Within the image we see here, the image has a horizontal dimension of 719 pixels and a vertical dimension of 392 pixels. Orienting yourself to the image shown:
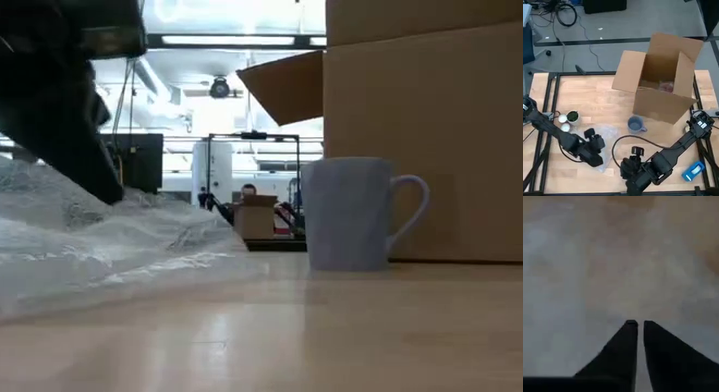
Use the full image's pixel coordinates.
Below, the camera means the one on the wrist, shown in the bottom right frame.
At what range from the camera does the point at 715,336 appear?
0.154 m

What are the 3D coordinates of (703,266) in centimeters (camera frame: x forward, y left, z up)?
(16.8, -6.4, 2.1)

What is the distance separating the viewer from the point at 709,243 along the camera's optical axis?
173mm

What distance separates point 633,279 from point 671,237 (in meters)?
0.047

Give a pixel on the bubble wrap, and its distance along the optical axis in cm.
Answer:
(633, 314), 16.2 cm

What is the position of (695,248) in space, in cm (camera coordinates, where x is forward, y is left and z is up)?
(17.3, -5.9, 3.6)

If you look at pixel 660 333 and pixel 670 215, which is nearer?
pixel 660 333

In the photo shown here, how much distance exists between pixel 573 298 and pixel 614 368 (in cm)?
11.5

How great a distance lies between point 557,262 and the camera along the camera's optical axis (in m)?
0.178

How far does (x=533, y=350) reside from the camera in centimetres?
16.0

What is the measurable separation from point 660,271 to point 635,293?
0.026m

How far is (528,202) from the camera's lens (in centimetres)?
19.6

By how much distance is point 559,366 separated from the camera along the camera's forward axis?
0.510 ft

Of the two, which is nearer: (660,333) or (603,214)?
(660,333)

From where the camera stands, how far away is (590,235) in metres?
0.183

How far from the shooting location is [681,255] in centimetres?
17.2

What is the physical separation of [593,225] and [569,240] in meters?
0.024
